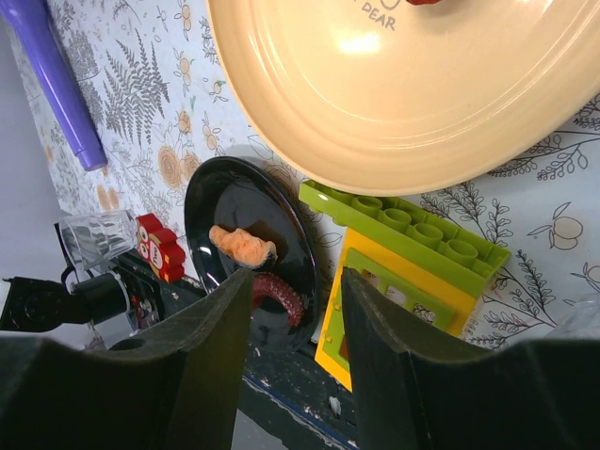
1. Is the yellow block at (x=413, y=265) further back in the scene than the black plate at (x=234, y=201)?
no
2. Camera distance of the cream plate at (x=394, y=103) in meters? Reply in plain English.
About 0.168 metres from the camera.
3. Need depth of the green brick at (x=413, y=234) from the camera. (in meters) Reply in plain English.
Its depth is about 0.163 metres.
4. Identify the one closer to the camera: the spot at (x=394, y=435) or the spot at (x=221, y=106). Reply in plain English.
Closer: the spot at (x=394, y=435)
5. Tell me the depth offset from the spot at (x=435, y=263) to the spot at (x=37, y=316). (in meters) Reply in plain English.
That's about 0.282 metres.
